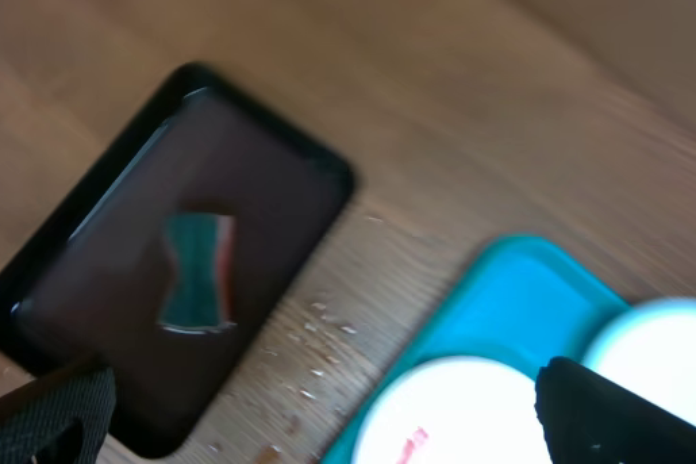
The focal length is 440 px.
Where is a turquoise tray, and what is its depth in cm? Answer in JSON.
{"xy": [529, 307], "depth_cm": 39.1}
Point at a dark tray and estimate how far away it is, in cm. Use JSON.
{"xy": [207, 154], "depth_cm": 39.5}
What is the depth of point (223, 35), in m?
0.426
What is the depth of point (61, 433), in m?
0.079
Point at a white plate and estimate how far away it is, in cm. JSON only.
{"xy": [453, 414], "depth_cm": 36.5}
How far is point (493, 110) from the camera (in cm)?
43.2
